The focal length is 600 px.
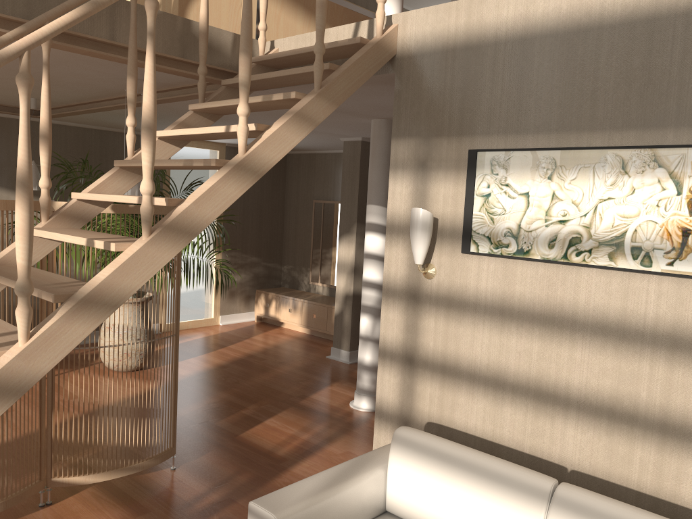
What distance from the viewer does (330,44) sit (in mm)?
3129

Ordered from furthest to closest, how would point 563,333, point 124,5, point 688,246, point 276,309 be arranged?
point 276,309
point 124,5
point 563,333
point 688,246

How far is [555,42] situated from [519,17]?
22cm

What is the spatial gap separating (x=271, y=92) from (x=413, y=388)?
2.10 meters

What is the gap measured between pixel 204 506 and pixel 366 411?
6.27 feet

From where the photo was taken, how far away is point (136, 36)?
3.04 metres

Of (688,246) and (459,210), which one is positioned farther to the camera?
(459,210)

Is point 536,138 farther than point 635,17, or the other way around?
point 536,138

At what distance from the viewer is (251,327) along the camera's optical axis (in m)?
7.98

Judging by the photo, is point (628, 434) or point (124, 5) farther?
point (124, 5)

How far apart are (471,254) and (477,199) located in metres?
0.26

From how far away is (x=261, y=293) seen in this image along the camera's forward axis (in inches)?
324

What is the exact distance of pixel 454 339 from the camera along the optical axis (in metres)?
2.92

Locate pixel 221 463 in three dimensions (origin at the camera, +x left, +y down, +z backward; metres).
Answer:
(0.80, 1.32, -3.86)

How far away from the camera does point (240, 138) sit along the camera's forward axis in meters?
2.46

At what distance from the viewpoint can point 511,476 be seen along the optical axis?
227 centimetres

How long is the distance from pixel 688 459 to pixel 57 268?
18.7 feet

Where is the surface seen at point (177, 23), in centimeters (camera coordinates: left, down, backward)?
(94, -132, -334)

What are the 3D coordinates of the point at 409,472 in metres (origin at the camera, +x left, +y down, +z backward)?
(-0.27, 0.90, -2.53)

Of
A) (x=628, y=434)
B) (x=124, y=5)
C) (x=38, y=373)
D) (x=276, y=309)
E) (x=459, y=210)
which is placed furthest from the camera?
(x=276, y=309)

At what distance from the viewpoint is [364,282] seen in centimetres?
497

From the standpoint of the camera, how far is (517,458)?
2.72 metres

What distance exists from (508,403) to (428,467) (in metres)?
0.52
